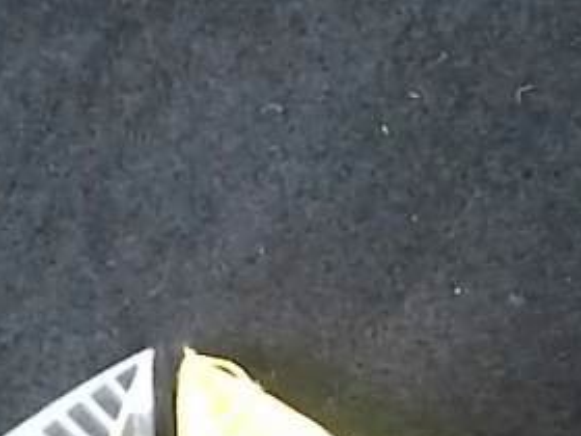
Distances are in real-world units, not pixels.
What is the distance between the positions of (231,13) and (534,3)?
4.5cm

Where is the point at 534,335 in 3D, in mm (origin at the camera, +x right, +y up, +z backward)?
(35, -17, -139)

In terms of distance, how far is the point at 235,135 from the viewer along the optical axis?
13.6 cm

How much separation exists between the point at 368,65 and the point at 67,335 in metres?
0.06

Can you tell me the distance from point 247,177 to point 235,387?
0.105 ft

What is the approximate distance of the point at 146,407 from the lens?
0.11m

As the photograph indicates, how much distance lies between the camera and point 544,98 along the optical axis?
0.14m

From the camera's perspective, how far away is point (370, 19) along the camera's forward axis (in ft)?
0.46

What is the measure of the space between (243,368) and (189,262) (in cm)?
1.7

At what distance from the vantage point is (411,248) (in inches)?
5.42

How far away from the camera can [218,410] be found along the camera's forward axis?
0.12 metres

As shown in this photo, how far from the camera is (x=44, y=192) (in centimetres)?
13.3

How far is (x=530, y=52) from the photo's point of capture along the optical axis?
5.62 inches

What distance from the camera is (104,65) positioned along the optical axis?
0.14m

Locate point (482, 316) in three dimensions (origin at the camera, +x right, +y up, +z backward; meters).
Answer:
(0.027, -0.014, -0.138)

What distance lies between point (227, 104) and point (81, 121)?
21 millimetres

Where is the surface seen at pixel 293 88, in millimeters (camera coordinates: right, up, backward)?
(0, 19, -138)
